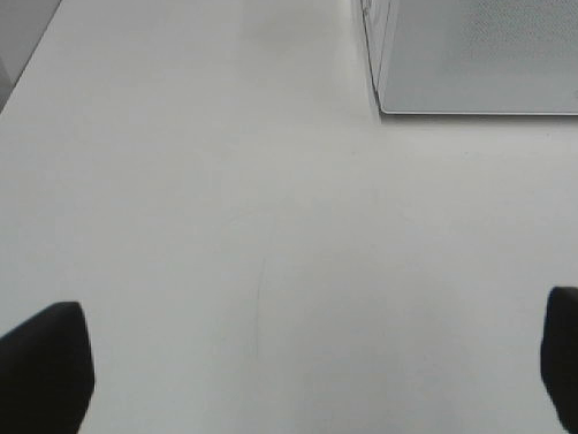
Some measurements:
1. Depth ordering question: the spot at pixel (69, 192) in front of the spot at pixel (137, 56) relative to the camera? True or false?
true
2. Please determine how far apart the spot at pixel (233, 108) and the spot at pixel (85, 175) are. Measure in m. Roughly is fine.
0.15
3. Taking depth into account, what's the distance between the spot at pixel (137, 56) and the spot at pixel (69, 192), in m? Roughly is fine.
0.19
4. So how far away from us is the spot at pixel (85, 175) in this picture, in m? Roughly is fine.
0.49
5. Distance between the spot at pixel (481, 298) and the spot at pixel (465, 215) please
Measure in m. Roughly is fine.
0.08
